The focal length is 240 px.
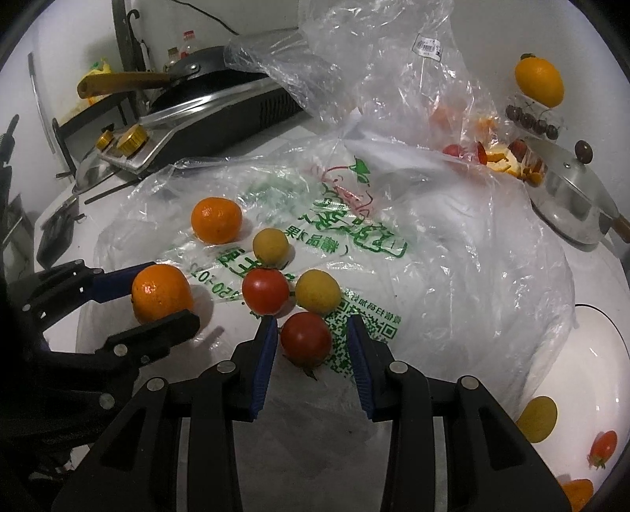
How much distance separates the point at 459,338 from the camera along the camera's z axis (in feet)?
0.364

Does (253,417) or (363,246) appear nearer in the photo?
(253,417)

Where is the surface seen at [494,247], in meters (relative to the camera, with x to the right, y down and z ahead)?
(0.093, -0.005, 0.097)

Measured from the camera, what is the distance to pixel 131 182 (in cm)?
31.3

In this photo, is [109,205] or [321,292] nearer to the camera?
[321,292]

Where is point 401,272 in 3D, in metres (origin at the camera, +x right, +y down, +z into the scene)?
(0.062, 0.010, 0.158)

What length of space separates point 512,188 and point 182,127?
29.1 cm

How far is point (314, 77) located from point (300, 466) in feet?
1.277

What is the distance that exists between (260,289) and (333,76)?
26.2cm

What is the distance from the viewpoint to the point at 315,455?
0.090m

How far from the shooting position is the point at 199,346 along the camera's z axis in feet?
0.438

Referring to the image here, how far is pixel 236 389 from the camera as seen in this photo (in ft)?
0.230

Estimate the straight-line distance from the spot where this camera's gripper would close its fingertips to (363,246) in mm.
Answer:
75

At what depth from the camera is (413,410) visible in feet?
0.188

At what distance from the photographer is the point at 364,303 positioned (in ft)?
0.479

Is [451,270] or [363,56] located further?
[363,56]

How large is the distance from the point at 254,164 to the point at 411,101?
0.566 ft

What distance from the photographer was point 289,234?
190mm

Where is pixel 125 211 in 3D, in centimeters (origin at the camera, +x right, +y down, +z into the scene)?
(-14.7, -3.6, 14.8)

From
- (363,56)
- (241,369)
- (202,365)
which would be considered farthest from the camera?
(363,56)

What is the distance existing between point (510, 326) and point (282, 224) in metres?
0.178

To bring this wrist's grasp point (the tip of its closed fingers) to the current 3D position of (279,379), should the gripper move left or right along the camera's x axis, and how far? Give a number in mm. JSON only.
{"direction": "left", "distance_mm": 18}

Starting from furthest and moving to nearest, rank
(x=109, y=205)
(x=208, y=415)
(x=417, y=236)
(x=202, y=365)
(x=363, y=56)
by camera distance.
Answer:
(x=109, y=205), (x=363, y=56), (x=417, y=236), (x=202, y=365), (x=208, y=415)

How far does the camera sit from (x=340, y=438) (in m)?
0.095

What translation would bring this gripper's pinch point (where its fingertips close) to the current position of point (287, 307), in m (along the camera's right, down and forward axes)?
(-0.016, -0.005, 0.019)

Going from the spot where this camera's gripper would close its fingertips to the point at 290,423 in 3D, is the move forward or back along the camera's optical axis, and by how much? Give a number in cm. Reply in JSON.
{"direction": "back", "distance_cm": 2.7}

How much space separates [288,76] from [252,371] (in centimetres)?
36.1
